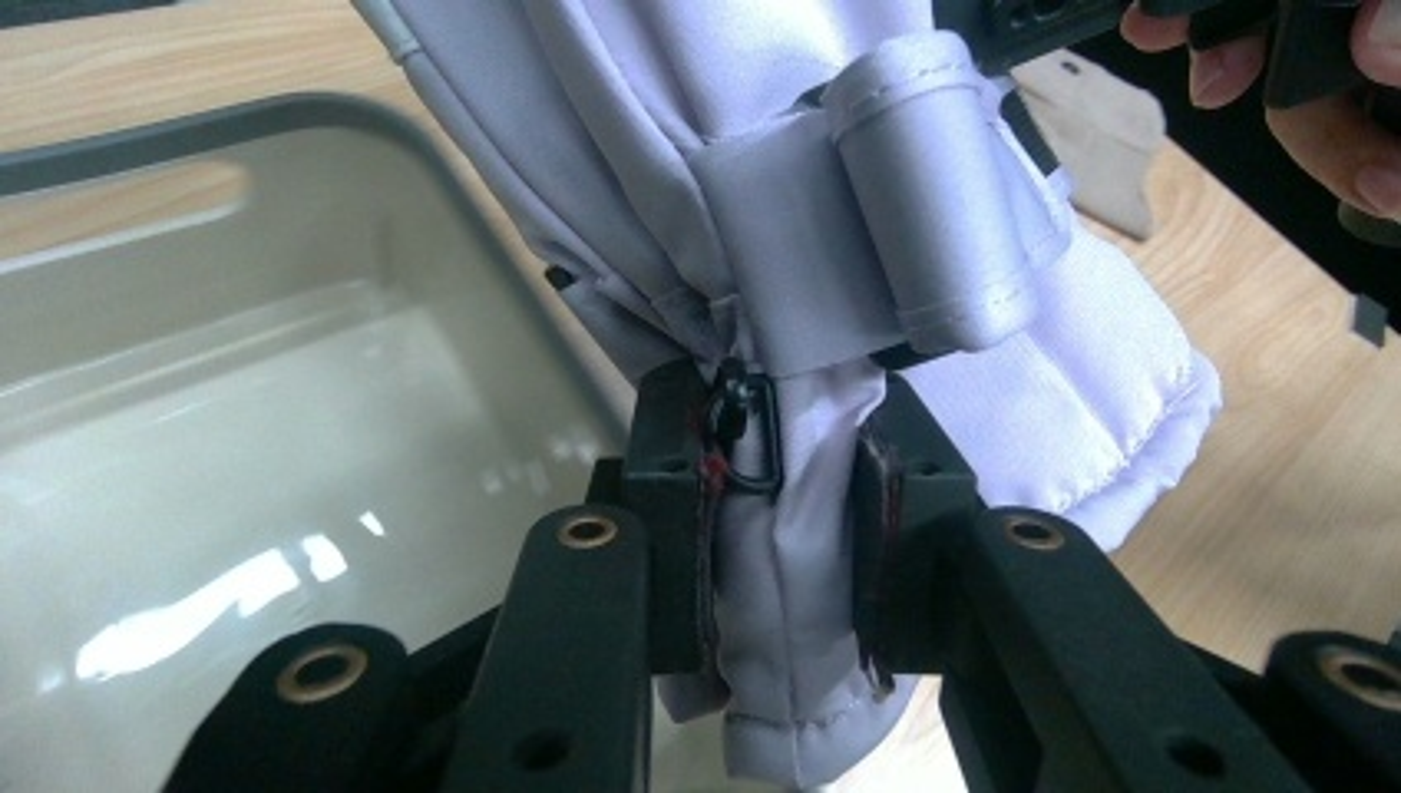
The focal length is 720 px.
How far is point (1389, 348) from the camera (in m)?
0.471
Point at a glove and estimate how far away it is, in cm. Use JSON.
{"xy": [781, 199], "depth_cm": 8.0}
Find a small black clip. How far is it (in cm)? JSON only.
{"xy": [741, 388], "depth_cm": 8.6}
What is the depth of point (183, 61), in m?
0.342
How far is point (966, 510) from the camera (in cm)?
7.6
